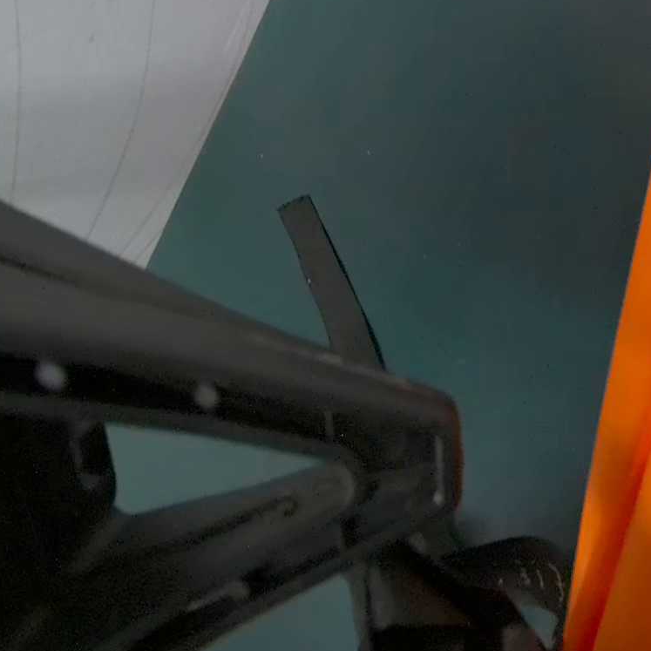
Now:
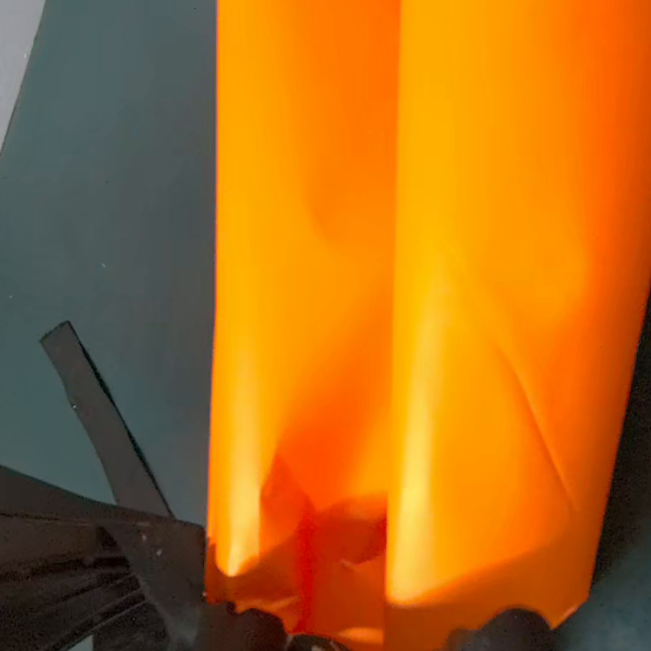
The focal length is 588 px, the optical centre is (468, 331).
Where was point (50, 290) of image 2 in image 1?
[312, 166]
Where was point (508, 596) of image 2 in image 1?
out of view
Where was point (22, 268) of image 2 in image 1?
[283, 134]
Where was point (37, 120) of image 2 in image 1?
out of view
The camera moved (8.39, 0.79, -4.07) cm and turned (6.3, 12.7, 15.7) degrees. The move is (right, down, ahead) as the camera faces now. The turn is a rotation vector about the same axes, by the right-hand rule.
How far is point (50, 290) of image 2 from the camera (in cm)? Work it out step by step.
Match in image 1: (312, 166)
Lens distortion: small, but non-square pixels can throw off triangulation
Depth ≈ 40.9 cm
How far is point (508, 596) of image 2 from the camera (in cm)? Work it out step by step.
Match in image 1: out of view, so can't triangulate
Depth ≈ 12.9 cm
